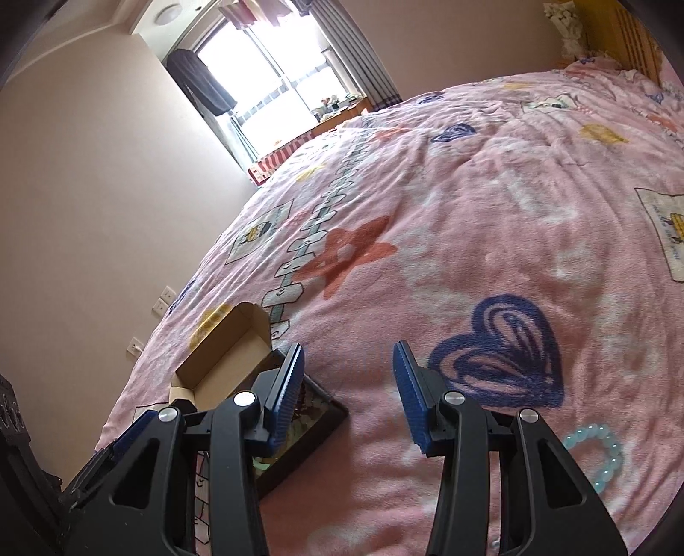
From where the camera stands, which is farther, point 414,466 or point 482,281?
point 482,281

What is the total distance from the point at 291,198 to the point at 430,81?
1.434 m

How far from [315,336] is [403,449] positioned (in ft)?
0.547

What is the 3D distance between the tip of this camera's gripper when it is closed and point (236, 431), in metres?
0.075

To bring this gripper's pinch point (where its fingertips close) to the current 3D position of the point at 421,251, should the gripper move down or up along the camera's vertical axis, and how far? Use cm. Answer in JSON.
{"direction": "up", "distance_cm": 7.4}

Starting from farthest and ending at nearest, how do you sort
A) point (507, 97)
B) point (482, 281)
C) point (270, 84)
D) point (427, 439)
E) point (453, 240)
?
point (270, 84)
point (507, 97)
point (453, 240)
point (482, 281)
point (427, 439)

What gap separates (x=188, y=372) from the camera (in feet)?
1.057

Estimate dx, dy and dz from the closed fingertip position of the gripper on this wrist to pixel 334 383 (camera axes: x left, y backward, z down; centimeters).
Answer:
(1.1, -12.7, 6.8)

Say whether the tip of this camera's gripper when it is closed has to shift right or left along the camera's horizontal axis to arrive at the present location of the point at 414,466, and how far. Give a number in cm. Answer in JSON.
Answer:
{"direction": "right", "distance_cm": 5.4}

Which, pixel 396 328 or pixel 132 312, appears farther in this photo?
pixel 132 312

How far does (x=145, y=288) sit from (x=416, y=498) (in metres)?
1.625

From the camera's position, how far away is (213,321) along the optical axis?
17.55 inches

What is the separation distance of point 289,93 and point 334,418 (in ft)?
9.474

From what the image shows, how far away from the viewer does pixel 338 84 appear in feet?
6.456

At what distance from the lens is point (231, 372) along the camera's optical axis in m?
0.297

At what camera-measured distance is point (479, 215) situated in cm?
30.6

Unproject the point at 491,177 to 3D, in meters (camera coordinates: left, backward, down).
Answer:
(-0.235, -0.349, -0.167)

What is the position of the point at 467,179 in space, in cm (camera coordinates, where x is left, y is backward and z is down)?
(-20.3, -37.9, -16.9)

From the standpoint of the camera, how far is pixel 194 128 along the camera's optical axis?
1515 mm

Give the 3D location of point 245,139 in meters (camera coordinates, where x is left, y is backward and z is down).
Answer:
(1.150, -2.555, -1.643)

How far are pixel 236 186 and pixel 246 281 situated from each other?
173.2 cm

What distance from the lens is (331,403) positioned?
0.685 feet

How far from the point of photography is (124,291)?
109.3 cm

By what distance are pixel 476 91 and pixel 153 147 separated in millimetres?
1876

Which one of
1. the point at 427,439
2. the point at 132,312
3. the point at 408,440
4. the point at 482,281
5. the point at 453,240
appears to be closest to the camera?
the point at 427,439

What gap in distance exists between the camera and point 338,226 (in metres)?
0.453

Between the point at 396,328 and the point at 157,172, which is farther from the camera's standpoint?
the point at 157,172
